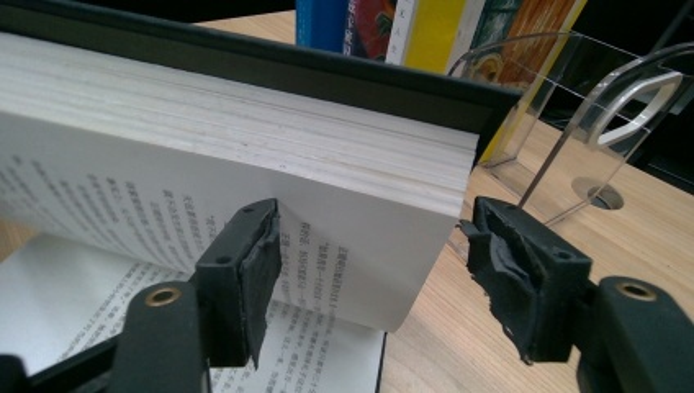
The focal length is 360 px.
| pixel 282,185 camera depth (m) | 0.094 |
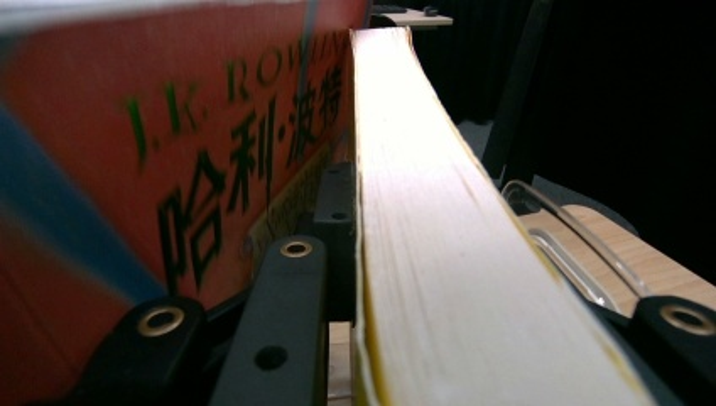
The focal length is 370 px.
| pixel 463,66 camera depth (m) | 2.273 |
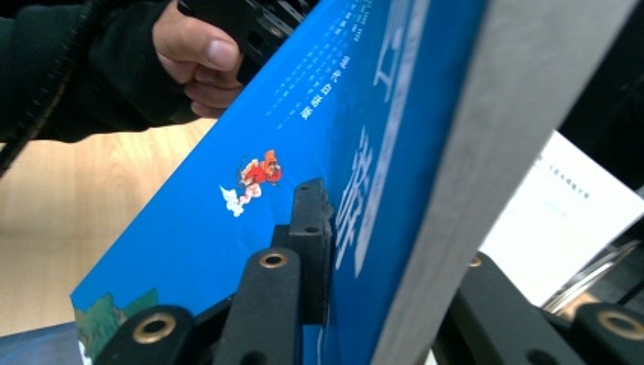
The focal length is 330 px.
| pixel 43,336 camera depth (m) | 0.258 |
